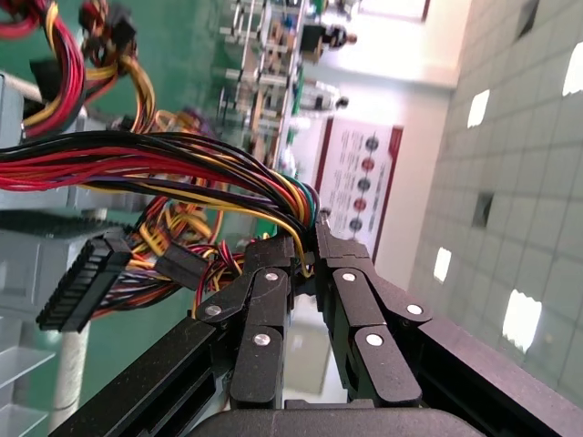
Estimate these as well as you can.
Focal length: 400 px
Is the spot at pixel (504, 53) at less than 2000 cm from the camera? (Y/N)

Y

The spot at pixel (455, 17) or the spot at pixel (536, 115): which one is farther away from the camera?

The spot at pixel (455, 17)

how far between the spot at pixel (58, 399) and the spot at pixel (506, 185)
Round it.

649 cm

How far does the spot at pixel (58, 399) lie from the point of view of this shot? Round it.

47 cm

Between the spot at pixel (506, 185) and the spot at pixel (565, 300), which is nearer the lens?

The spot at pixel (565, 300)

